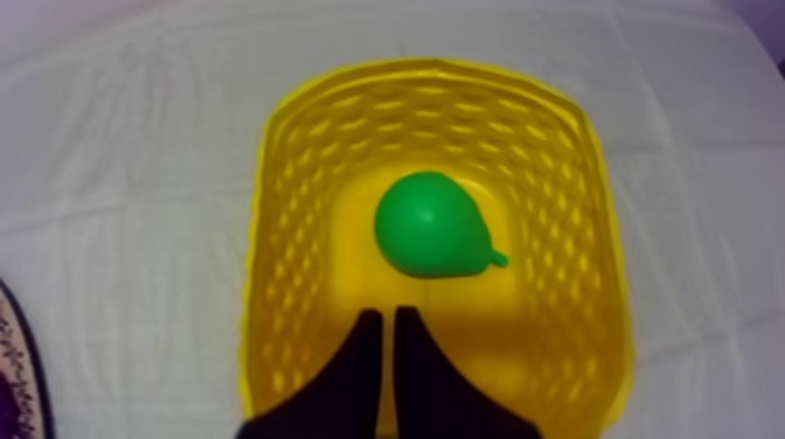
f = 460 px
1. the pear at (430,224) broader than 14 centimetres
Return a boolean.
false
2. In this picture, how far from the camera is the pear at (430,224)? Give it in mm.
249 millimetres
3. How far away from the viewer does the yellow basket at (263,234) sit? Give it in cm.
20.6 centimetres
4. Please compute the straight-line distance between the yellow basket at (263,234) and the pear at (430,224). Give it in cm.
9.1 centimetres
